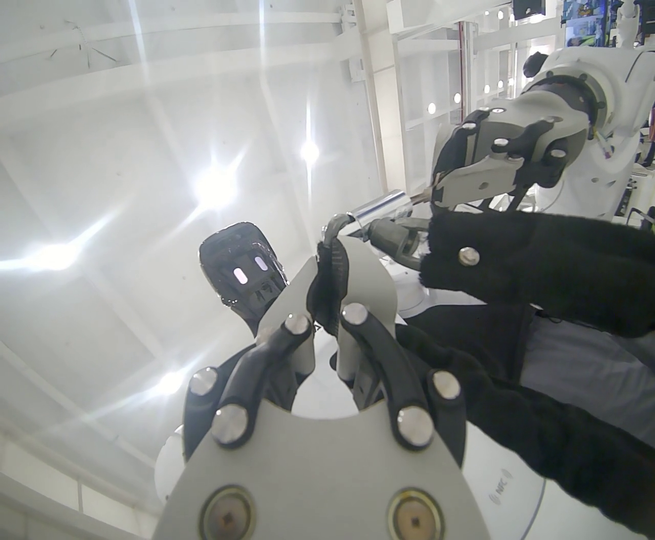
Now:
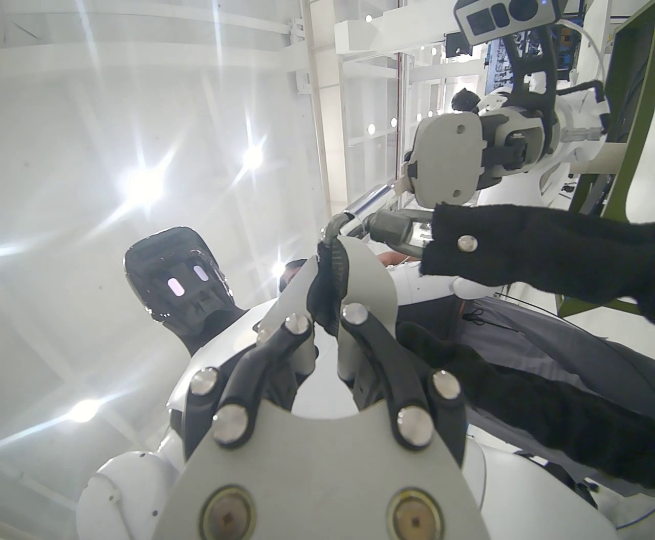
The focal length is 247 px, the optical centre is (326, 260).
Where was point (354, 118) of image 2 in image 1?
[412, 99]
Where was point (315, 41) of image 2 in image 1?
[367, 24]
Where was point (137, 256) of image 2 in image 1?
[209, 249]
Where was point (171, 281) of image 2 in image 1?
[236, 271]
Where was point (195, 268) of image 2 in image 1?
[256, 259]
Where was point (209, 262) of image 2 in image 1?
[268, 254]
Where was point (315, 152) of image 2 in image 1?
[371, 139]
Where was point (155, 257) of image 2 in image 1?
[223, 250]
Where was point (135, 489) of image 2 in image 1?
hidden
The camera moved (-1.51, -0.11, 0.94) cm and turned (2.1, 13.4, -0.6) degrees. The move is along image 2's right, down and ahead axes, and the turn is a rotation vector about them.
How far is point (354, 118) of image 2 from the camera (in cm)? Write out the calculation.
In image 1: (412, 99)
Lens distortion: small
Without the rotation = (412, 99) rotated by (-2.1, -13.4, 0.6) degrees = (351, 120)
Parallax in x = 351 - 354 = -3 px, too small to triangulate
Estimated depth ≈ 520.0 cm
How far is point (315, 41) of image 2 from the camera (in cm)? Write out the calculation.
In image 1: (367, 24)
Lens distortion: too large to triangulate
Estimated depth ≈ 427.9 cm
